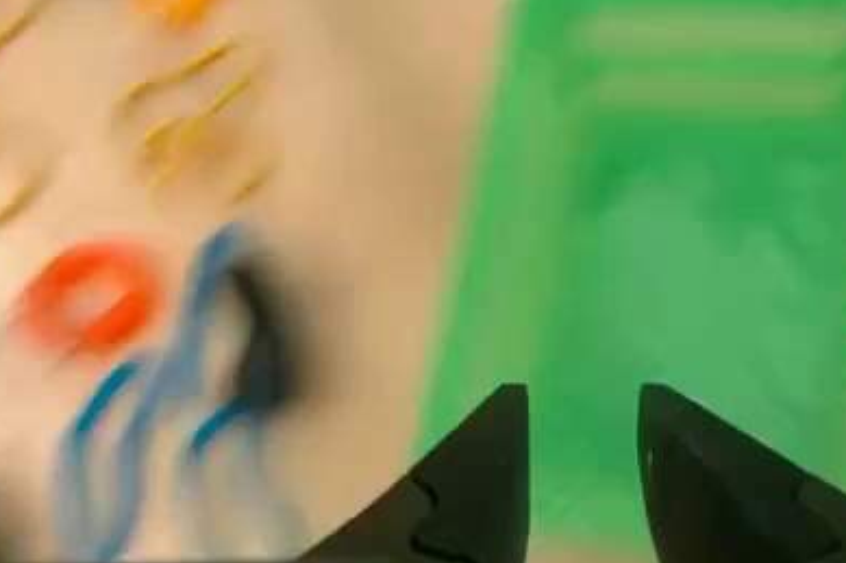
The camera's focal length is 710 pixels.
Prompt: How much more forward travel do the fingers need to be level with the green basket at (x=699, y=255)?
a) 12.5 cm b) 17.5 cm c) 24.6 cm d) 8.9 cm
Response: a)

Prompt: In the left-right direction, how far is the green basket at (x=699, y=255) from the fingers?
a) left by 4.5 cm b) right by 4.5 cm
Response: b)

